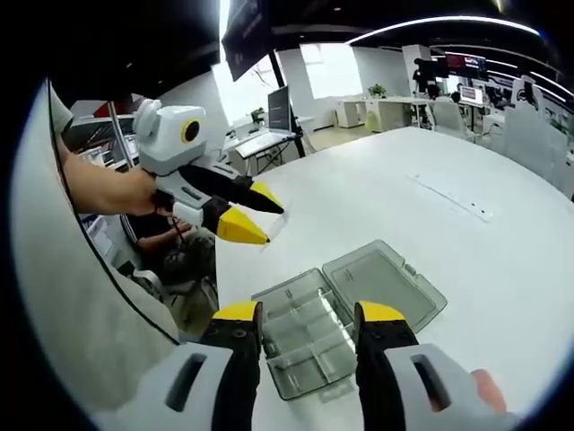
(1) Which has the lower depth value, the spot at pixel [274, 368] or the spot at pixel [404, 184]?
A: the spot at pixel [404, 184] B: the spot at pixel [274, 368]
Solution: B
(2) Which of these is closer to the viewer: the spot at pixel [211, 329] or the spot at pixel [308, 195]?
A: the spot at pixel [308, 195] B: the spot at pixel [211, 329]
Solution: B
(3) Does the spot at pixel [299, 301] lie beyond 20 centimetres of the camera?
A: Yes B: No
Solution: A
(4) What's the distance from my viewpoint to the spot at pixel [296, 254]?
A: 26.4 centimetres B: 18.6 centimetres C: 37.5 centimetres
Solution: C
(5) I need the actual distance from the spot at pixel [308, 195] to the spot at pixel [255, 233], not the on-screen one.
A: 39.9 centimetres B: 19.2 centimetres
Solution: A
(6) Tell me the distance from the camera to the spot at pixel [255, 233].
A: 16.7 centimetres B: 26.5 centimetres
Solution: A
